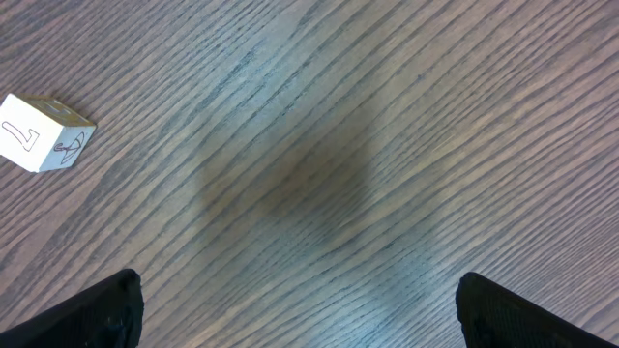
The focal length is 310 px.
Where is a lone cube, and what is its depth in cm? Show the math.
Position in the image: (44, 133)
Edges: (18, 165), (57, 100)
Span in pixels = √((57 - 18)² + (165 - 100)²) = 76 px
Physical span ≈ 4.1 cm
Distance from the camera = focal length × physical span / span in pixels = 310 × 4.1 / 76 = 16.7 cm
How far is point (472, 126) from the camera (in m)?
0.198
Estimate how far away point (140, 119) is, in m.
0.188
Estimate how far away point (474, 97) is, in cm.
19.6
